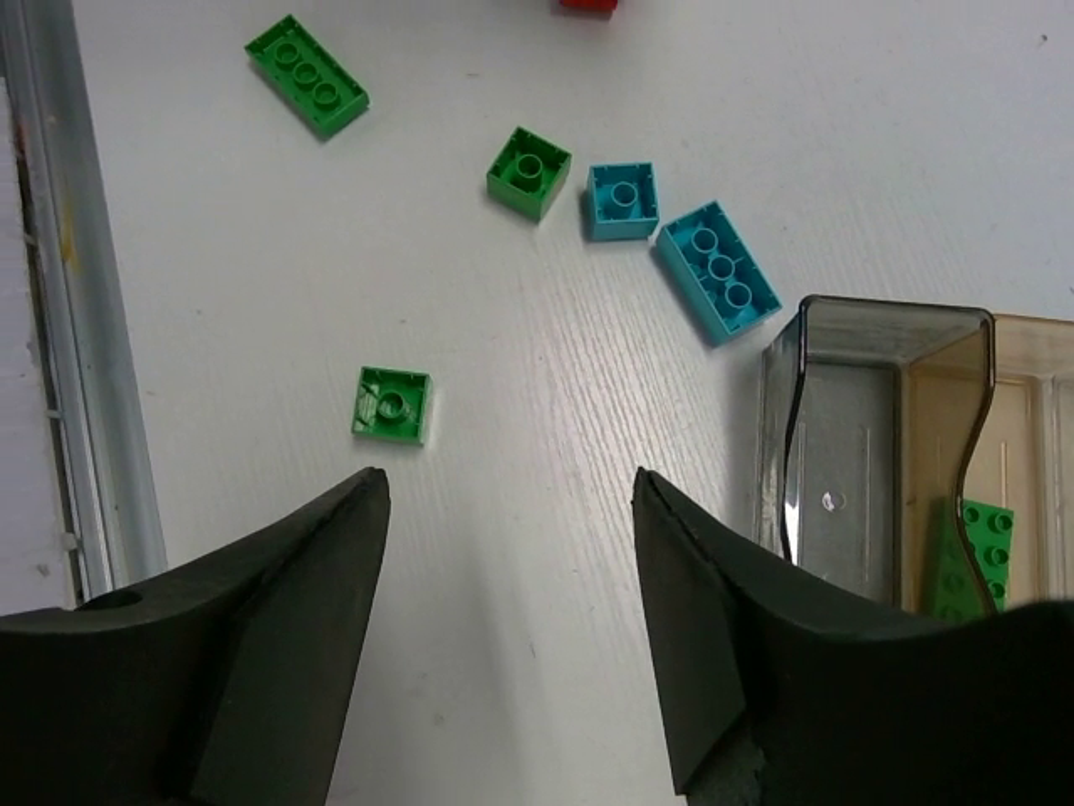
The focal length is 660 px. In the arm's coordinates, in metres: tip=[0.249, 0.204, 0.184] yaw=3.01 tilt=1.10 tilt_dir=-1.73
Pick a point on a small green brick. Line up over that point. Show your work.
Small green brick: at (393, 398)
Going straight down, the gripper lands at: (502, 522)
Gap right in the picture ≈ -0.053 m
Gap up in the picture ≈ 0.057 m
Picture right, in the arm's axes = (cos(yaw), sin(yaw)) = (cos(3.01), sin(3.01)) = (-0.991, 0.131)
Picture up, in the arm's axes = (-sin(yaw), cos(yaw)) = (-0.131, -0.991)
Move = gap right × picture right + gap up × picture up = -0.053 × (-0.991, 0.131) + 0.057 × (-0.131, -0.991) = (0.045, -0.063) m
Target = tip + move = (0.249, 0.204) + (0.045, -0.063) = (0.294, 0.141) m
Distance to move = √(0.045² + (-0.063)²) = 0.077 m
Already lined up (within 0.02 m)? 0.077 ≥ 0.02, so no
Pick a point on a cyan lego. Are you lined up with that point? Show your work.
Cyan lego: at (710, 264)
Going straight down, the gripper lands at: (502, 522)
Gap right in the picture ≈ 0.099 m
Gap up in the picture ≈ 0.126 m
Picture right, in the arm's axes = (cos(yaw), sin(yaw)) = (cos(3.01), sin(3.01)) = (-0.991, 0.131)
Picture up, in the arm's axes = (-sin(yaw), cos(yaw)) = (-0.131, -0.991)
Move = gap right × picture right + gap up × picture up = 0.099 × (-0.991, 0.131) + 0.126 × (-0.131, -0.991) = (-0.115, -0.112) m
Target = tip + move = (0.249, 0.204) + (-0.115, -0.112) = (0.134, 0.092) m
Distance to move = √((-0.115)² + (-0.112)²) = 0.161 m
Lined up (within 0.02 m)? 0.161 ≥ 0.02, so no
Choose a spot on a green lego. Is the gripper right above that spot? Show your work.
Green lego: at (527, 175)
Going straight down, the gripper lands at: (502, 522)
Gap right in the picture ≈ 0.008 m
Gap up in the picture ≈ 0.169 m
Picture right, in the arm's axes = (cos(yaw), sin(yaw)) = (cos(3.01), sin(3.01)) = (-0.991, 0.131)
Picture up, in the arm's axes = (-sin(yaw), cos(yaw)) = (-0.131, -0.991)
Move = gap right × picture right + gap up × picture up = 0.008 × (-0.991, 0.131) + 0.169 × (-0.131, -0.991) = (-0.030, -0.166) m
Target = tip + move = (0.249, 0.204) + (-0.030, -0.166) = (0.219, 0.038) m
Distance to move = √((-0.030)² + (-0.166)²) = 0.169 m
Lined up (within 0.02 m)? 0.169 ≥ 0.02, so no
